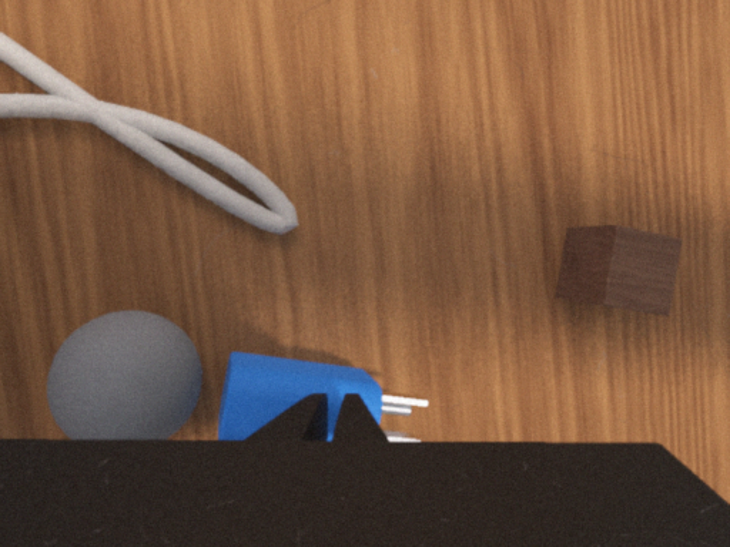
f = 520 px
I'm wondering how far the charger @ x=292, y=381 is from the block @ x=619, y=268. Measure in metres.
0.117
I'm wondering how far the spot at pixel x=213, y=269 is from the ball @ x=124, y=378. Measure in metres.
0.051
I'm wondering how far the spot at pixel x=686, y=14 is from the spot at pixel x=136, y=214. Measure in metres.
0.228
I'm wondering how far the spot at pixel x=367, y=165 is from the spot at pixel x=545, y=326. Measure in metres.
0.094
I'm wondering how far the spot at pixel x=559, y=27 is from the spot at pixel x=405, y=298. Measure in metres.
0.120
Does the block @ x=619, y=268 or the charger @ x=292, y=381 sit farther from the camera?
block
